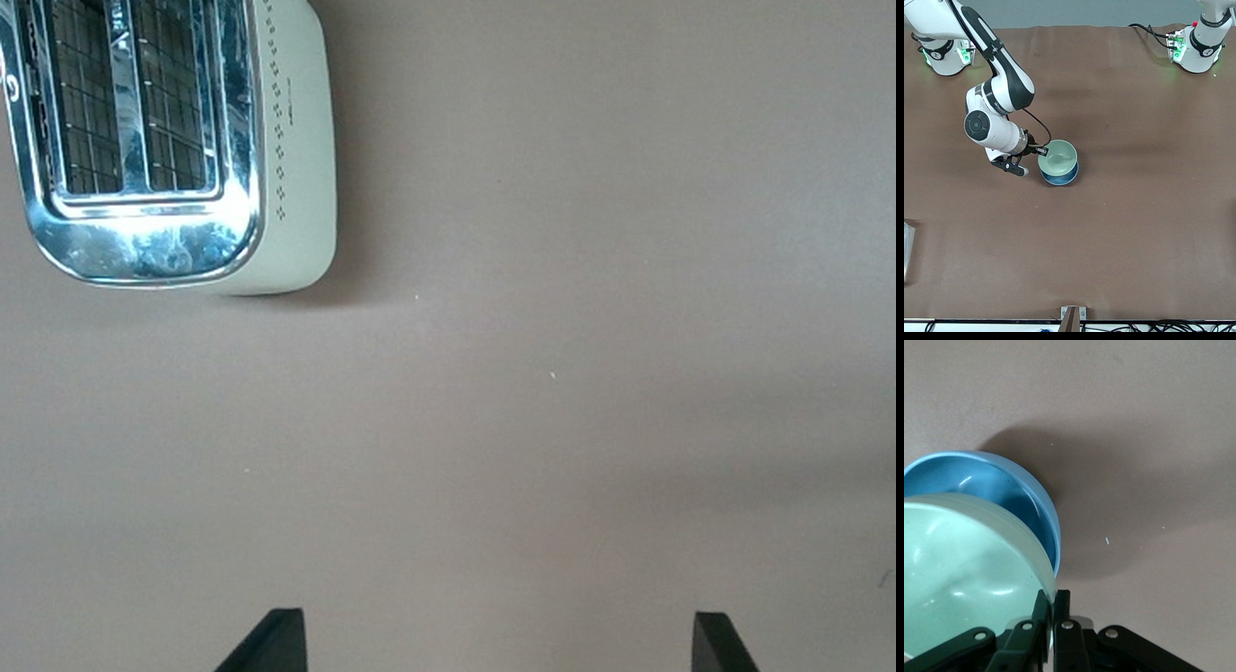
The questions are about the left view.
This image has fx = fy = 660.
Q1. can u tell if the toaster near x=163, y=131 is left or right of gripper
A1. left

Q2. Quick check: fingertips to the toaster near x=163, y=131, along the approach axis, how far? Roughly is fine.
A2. ~28 cm

